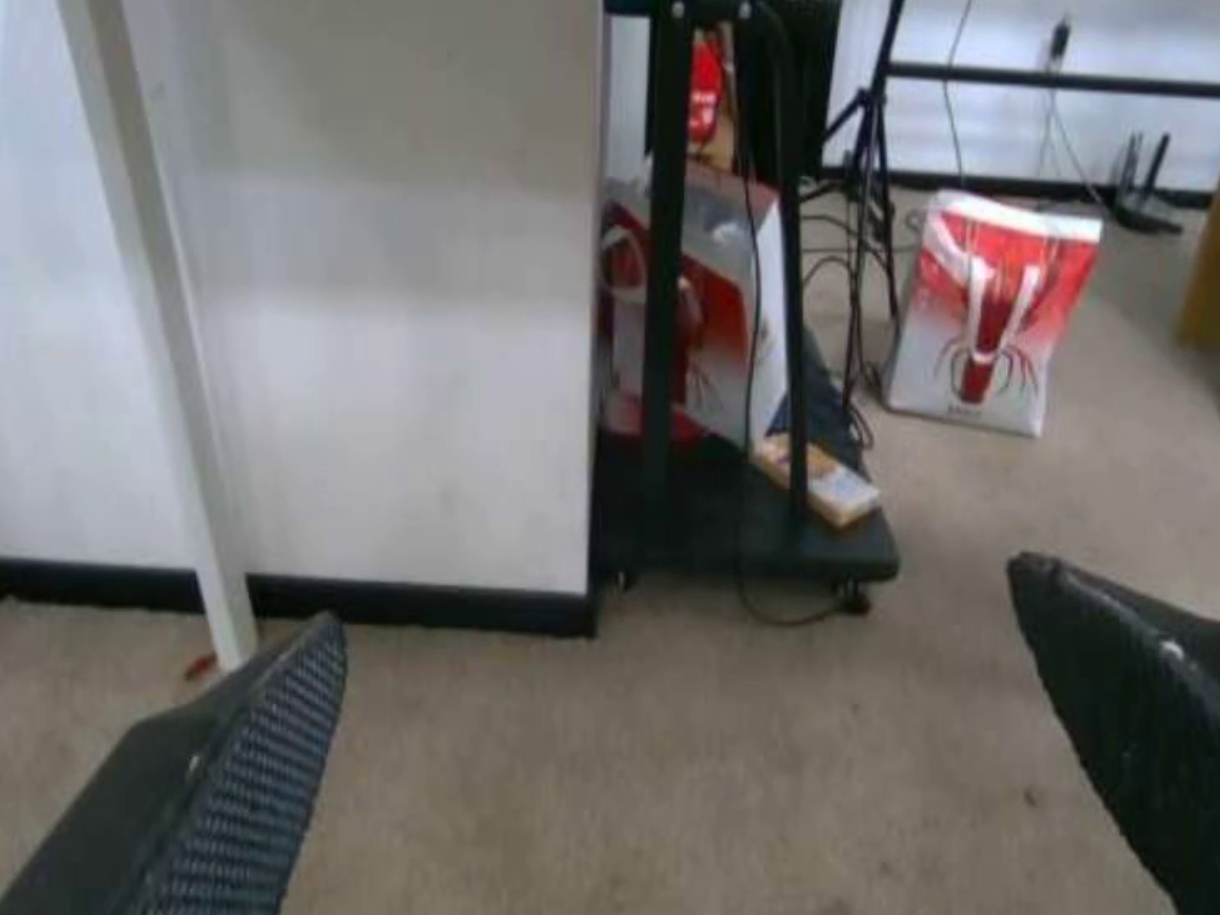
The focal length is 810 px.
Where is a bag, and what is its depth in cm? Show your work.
Location: (998, 282)
Opposite edges: (903, 296), (1065, 328)
Size in pixels = sqrt((1065 - 903)^2 + (328 - 296)^2) = 165 px
Real size: about 28.3 cm
Distance = focal length * real size / size in pixels = 810 * 28.3 / 165 = 138.9 cm
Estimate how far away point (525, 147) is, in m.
0.815
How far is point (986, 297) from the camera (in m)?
1.441
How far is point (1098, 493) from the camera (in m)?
1.411
